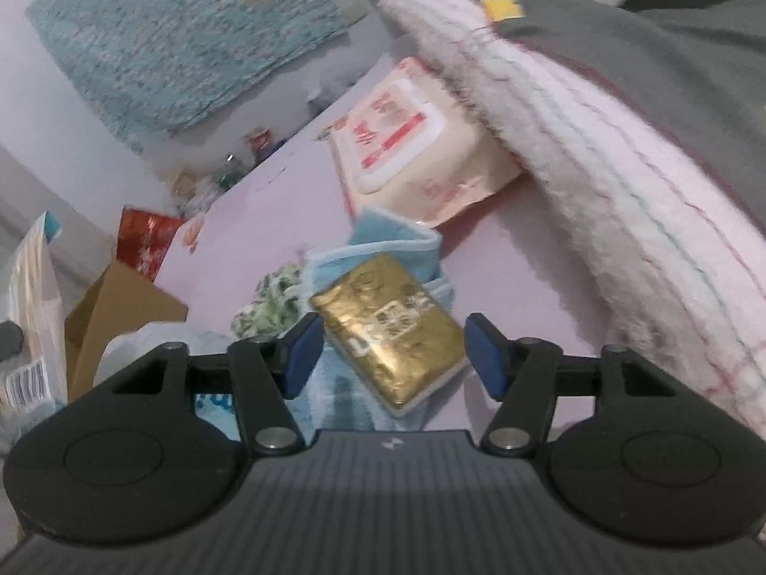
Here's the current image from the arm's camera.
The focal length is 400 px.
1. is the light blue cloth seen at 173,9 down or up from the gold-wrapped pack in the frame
up
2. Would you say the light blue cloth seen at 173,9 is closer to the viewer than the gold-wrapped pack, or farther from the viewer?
farther
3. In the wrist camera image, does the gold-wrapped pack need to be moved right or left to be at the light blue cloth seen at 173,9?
left
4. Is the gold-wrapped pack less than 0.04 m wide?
no
